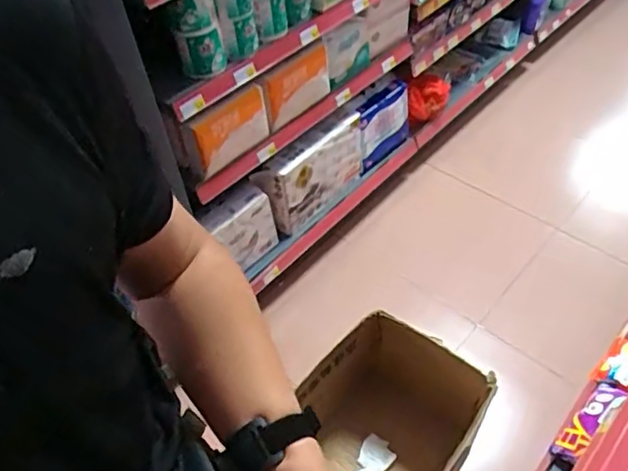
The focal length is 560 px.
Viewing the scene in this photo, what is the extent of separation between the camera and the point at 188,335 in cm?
44.2

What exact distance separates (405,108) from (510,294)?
0.769m

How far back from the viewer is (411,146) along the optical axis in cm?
197.8

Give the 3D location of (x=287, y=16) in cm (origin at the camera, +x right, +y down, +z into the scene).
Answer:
(-6.2, -51.9, 132.9)

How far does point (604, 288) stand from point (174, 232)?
1.754 meters

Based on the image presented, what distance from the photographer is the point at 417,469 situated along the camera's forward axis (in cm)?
95.4

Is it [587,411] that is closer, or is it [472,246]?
[587,411]

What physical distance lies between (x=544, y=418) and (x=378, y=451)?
763 millimetres

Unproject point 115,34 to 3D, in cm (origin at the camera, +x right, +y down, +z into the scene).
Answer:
(-31.7, -32.2, 89.9)

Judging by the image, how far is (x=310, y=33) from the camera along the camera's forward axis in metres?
1.399

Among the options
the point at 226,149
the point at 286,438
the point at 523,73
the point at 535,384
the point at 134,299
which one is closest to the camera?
the point at 286,438

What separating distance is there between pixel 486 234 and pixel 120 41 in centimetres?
153.9

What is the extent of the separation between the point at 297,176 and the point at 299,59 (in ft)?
1.093

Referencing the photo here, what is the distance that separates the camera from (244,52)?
1244mm

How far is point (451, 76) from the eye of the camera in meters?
2.275

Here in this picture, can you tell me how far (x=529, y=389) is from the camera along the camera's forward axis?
5.228 ft

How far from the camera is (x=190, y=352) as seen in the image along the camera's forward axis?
17.43 inches

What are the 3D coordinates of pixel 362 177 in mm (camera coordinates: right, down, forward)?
(166, -198, 1914)

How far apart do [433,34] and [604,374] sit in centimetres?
114.3

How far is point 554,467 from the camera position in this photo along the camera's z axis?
1242mm

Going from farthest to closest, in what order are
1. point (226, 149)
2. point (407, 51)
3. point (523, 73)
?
point (523, 73) → point (407, 51) → point (226, 149)

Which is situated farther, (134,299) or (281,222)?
(281,222)
